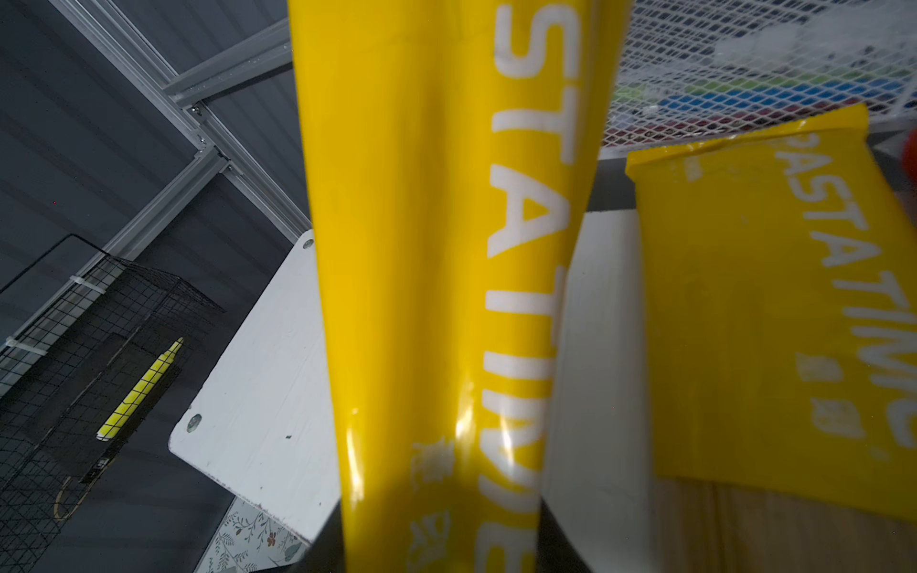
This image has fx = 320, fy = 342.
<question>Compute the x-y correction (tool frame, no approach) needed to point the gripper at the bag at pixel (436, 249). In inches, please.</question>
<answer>left 0.0, up 2.6</answer>
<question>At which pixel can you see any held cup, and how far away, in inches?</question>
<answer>No held cup in this image</answer>
